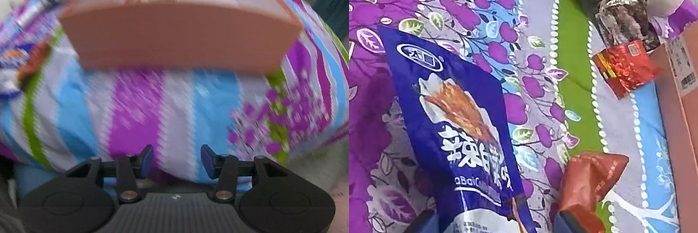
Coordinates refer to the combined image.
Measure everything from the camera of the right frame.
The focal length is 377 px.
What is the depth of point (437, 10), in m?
0.277
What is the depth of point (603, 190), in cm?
26.0
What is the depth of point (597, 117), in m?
0.335
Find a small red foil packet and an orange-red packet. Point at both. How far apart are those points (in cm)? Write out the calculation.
Small red foil packet: pixel (626, 65), depth ≈ 38.2 cm
Orange-red packet: pixel (591, 181), depth ≈ 24.8 cm
Offset across the image ≈ 12.8 cm
Depth offset = 38.2 - 24.8 = 13.4 cm
Straight-line distance = sqrt(offset across the image^2 + depth offset^2) = sqrt(12.8^2 + 13.4^2) = 18.5 cm
